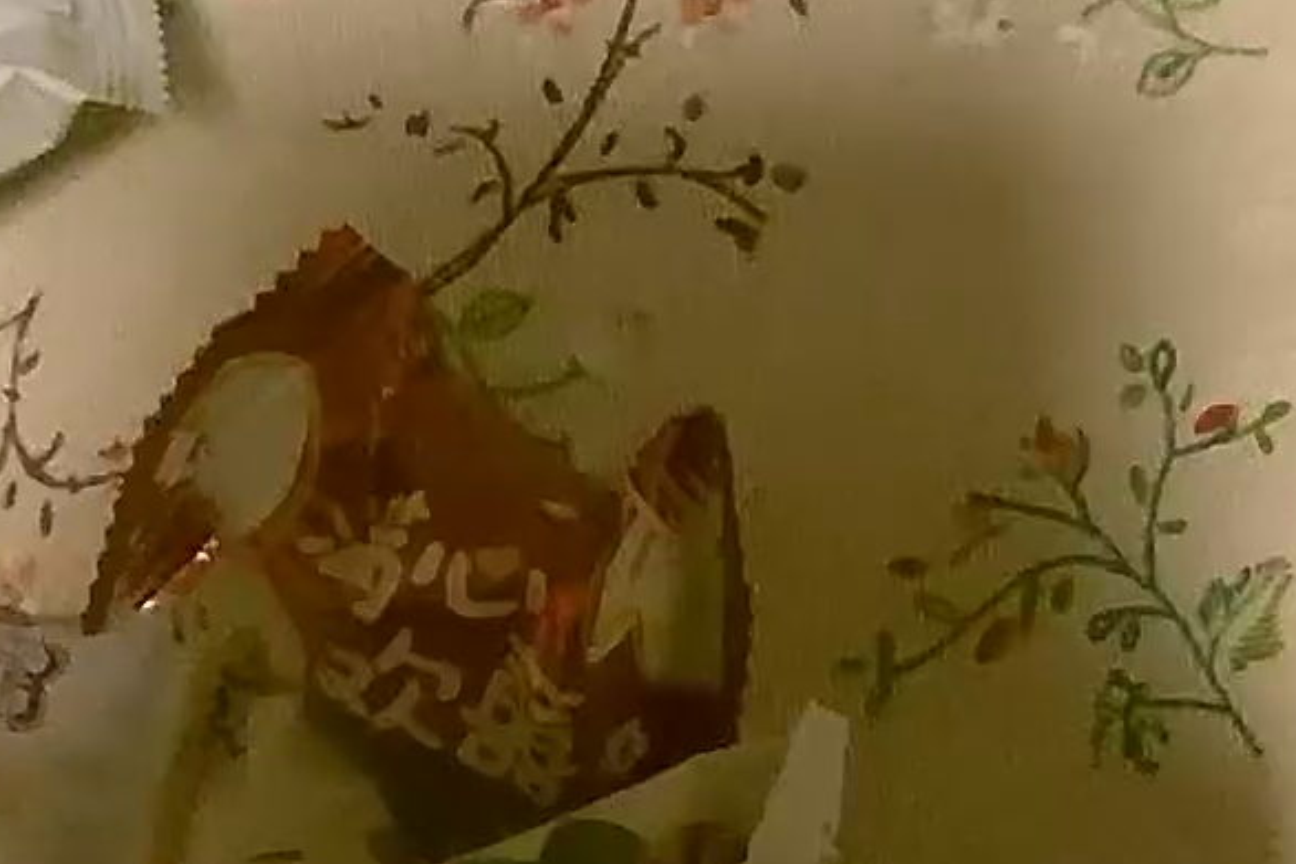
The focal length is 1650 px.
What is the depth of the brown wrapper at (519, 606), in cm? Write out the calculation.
Physical span ~ 6.6 cm
Edge pixels: (150, 422), (738, 716)
Span in the image = sqrt((738 - 150)**2 + (716 - 422)**2) = 657 px
Depth = focal length * physical span / span in the image = 1650 * 6.6 / 657 = 16.6 cm
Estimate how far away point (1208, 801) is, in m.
0.16
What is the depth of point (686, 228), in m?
0.18
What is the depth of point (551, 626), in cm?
15.0
